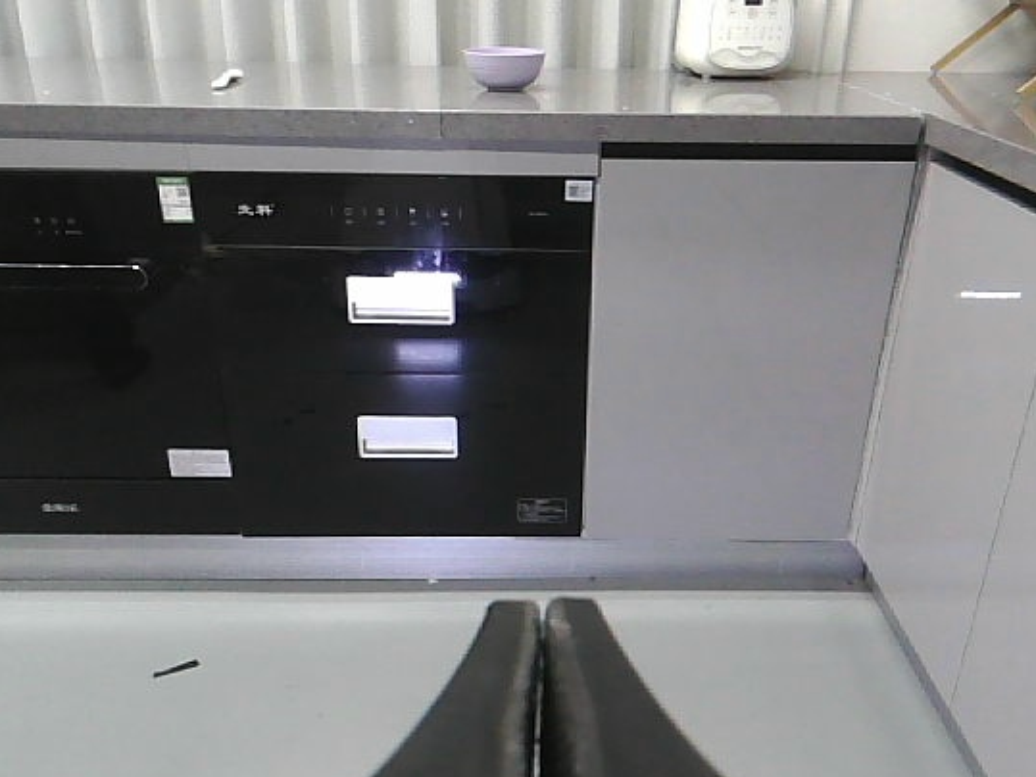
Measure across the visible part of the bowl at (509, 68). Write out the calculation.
Actual size ~ 11.5 cm
Opposite edges: (468, 68), (541, 68)
Size in the image = 541 - 468 = 73 px
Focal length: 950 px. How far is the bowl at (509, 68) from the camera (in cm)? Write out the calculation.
Distance from the camera = focal length * actual size / size in the image = 950 * 11.5 / 73 = 149.7 cm
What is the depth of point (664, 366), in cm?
152.1
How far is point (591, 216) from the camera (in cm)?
141.1
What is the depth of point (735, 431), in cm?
157.6
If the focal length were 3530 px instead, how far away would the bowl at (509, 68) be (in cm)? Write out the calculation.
Distance from the camera = focal length * actual size / size in the image = 3530 * 11.5 / 73 = 556.1 cm
